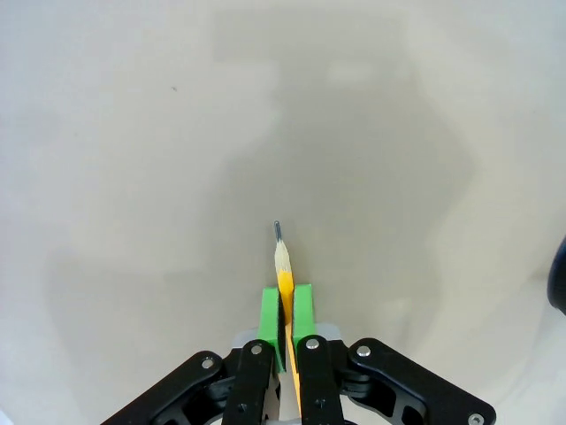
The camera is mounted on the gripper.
Question: Taking depth into account, what's the distance between the spot at (243,244) and the spot at (249,127)?
Answer: 0.054 meters.

Question: Taking depth into account, what's the distance between the spot at (248,289) and the spot at (152,215)?
Answer: 0.060 meters.

Question: Taking depth into account, what's the distance between the spot at (412,385) and the spot at (120,331)?
Answer: 0.171 meters.

Question: Check if the spot at (248,289) is closer to camera than the spot at (279,128). Yes or no?
Answer: No.

Question: camera to the spot at (412,385) distance pls
Answer: 0.082 meters.

Question: Give the depth of the spot at (243,244) relative to the camera.
Answer: 0.151 meters.

Question: From the viewpoint of this shot, is the spot at (120,331) under 0.3 meters away? Yes or no?
Answer: Yes.

Question: Has the spot at (249,127) got more than 0.3 meters of space between it and the camera? Yes or no?
Answer: No.

